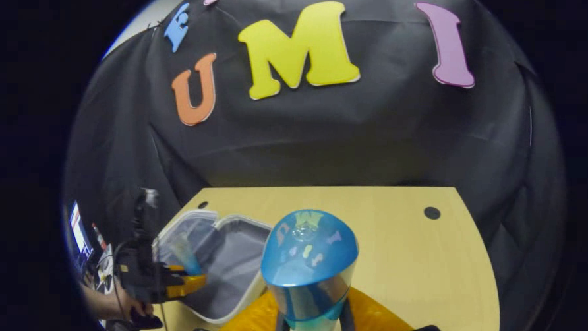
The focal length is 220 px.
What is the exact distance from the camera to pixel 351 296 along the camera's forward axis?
10.0 centimetres

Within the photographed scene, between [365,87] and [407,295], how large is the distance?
571 mm

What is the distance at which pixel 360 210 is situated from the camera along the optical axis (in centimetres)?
54.3

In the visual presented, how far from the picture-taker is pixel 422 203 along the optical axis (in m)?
0.503

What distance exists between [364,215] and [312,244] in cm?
49.3

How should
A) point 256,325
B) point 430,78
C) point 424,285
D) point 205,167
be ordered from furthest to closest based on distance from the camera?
point 205,167 > point 430,78 > point 424,285 > point 256,325

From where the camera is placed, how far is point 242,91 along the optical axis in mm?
686

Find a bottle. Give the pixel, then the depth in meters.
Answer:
[309,266], 0.066 meters

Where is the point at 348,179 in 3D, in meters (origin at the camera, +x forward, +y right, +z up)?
(0.679, 0.181, -0.049)

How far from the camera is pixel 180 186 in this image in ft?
3.525

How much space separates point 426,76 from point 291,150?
501 mm

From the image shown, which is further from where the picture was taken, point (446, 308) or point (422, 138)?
point (422, 138)

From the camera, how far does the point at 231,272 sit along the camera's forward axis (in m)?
0.420

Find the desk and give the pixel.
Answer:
[418,266]

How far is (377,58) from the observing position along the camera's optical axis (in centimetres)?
46.4

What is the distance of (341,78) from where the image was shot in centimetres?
53.4

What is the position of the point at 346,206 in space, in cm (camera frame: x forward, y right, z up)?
(57.5, 15.1, -13.3)

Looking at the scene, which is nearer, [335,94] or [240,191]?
[335,94]

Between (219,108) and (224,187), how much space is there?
1.332ft
